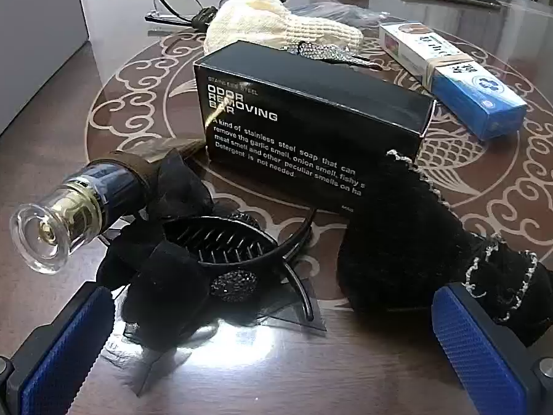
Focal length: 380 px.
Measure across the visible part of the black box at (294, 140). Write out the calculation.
Actual size: about 7.3 cm
Opposite edges: (278, 188), (323, 62)
Size in the image = sqrt((323 - 278)^2 + (188 - 62)^2) = 134 px
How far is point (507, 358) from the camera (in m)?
0.07
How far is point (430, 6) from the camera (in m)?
0.47
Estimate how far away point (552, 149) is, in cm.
24.7
